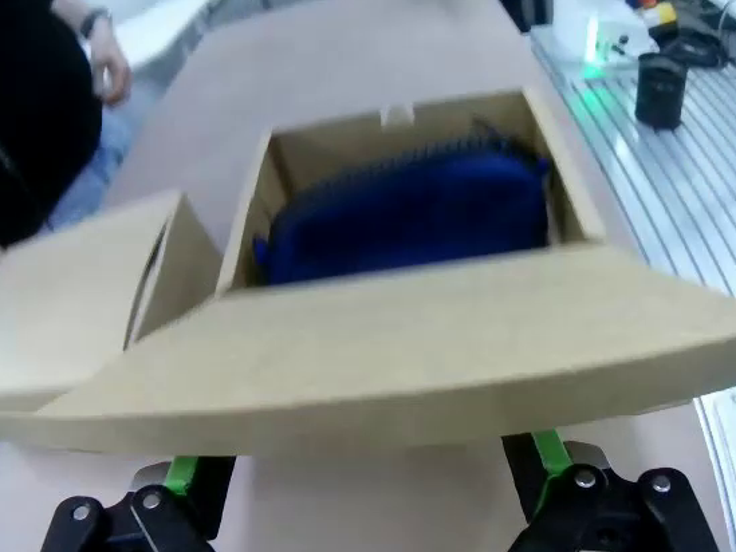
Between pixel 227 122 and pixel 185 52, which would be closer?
pixel 227 122

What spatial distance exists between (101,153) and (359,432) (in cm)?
74.4

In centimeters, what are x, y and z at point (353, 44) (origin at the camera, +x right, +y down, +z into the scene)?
(-2.2, -35.7, 69.4)

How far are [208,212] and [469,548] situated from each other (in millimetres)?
410

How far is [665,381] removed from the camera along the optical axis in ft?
0.272

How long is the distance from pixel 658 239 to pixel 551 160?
30.4 centimetres

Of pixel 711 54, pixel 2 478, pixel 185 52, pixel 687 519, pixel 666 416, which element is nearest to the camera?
pixel 687 519

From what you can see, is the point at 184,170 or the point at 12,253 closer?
the point at 12,253

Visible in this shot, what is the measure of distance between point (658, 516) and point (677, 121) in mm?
737

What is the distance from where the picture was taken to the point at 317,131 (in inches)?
15.07

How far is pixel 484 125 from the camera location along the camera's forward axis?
0.364 meters

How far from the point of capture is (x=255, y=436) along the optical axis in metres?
0.098

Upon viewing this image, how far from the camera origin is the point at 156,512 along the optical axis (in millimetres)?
87

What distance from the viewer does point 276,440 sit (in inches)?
3.89

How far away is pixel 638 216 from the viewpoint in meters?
0.542

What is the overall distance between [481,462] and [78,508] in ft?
0.797

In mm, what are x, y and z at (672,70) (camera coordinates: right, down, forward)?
(444, -297, 564)

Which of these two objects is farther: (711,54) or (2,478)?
(711,54)

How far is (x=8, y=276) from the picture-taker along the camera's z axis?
1.234ft

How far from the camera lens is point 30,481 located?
329 millimetres

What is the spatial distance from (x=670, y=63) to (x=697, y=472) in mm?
600

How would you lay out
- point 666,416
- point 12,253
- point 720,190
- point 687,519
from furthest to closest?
point 720,190 → point 12,253 → point 666,416 → point 687,519

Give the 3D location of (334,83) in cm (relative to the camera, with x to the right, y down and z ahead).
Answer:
(-4.5, -26.0, 62.1)
